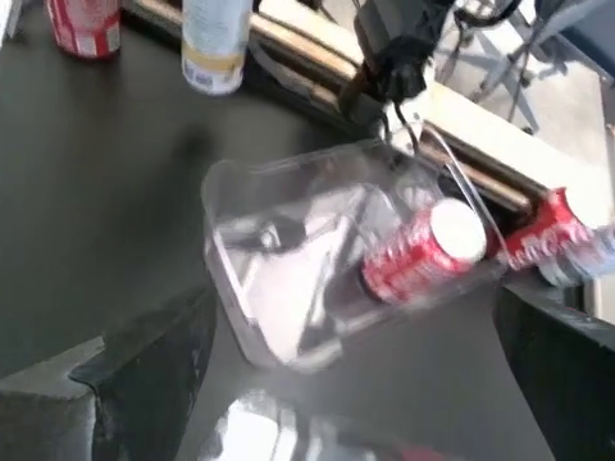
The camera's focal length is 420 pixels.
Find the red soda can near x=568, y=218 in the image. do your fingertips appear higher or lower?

Lower.

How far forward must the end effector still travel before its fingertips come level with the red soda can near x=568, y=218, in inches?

Approximately 12.1 in.

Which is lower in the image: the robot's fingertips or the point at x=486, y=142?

The robot's fingertips.

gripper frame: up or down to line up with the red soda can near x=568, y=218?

Down.

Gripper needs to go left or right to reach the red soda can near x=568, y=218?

Right.

